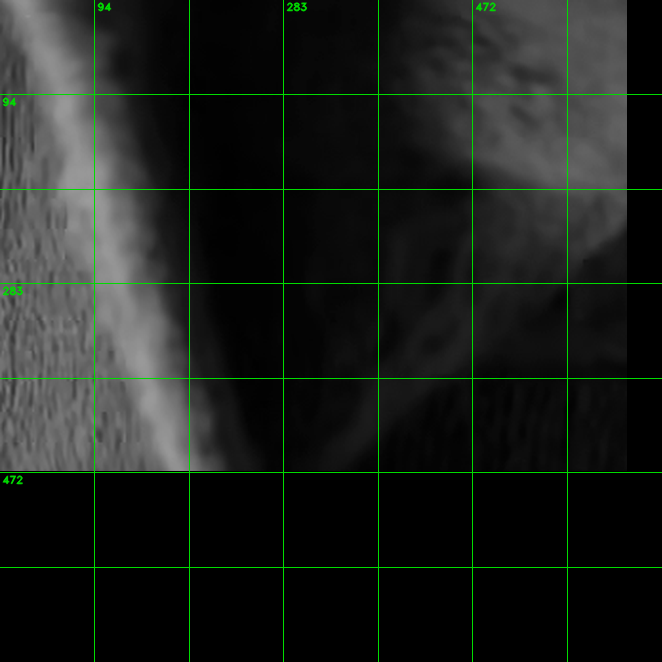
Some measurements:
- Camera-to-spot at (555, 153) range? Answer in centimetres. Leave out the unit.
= 13.1
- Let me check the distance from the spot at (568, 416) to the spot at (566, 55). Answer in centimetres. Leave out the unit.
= 4.1
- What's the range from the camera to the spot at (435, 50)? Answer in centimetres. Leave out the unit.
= 13.6
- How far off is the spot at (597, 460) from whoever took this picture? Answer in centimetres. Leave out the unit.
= 13.6
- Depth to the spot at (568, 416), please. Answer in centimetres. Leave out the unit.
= 13.7
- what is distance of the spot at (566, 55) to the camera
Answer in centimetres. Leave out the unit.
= 13.1
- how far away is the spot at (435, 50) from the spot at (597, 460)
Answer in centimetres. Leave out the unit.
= 5.1
